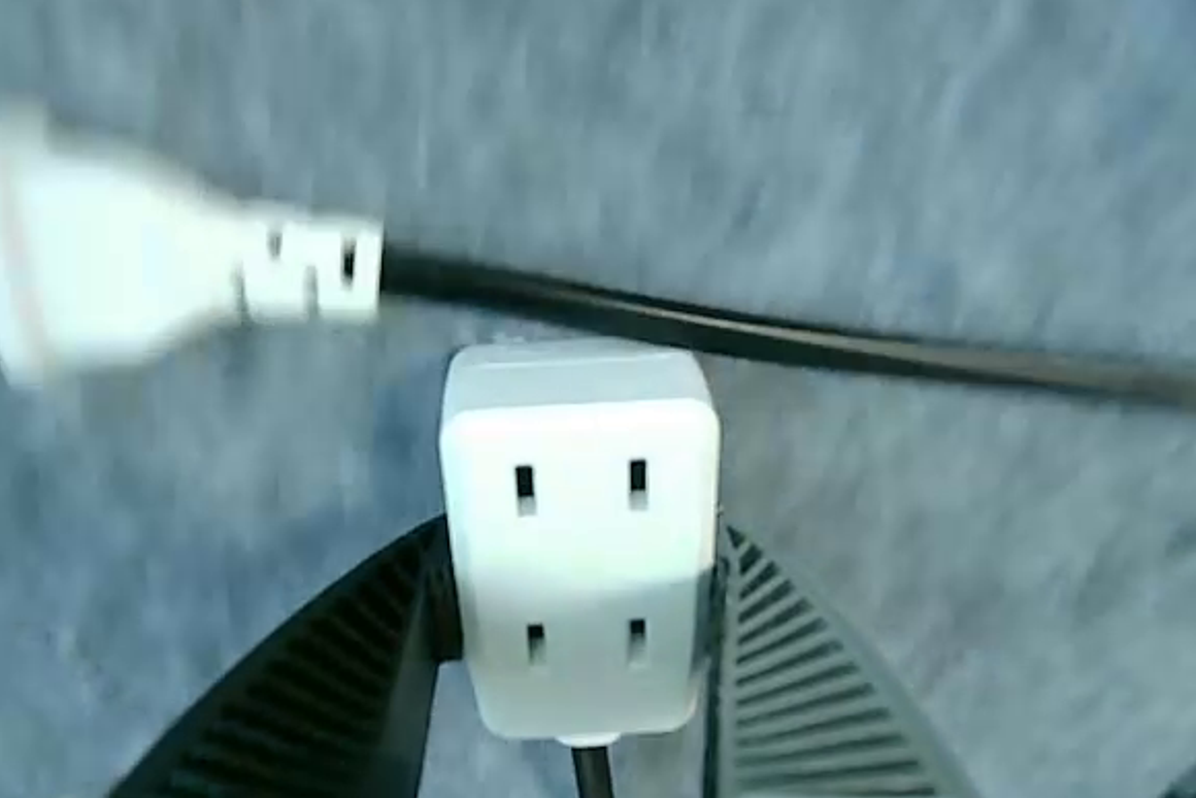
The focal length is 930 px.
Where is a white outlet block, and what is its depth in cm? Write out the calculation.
Pixel: (580, 450)
Edges: (452, 542), (714, 542)
Size in the image = 714 − 452 = 262 px
Actual size ≈ 3.3 cm
Distance from the camera = focal length × actual size ÷ size in the image = 930 × 3.3 ÷ 262 = 11.7 cm
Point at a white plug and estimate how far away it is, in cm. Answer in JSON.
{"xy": [126, 267], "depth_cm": 11.3}
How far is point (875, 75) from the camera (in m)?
0.113
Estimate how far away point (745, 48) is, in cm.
11.1
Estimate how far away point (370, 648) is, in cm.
10.5
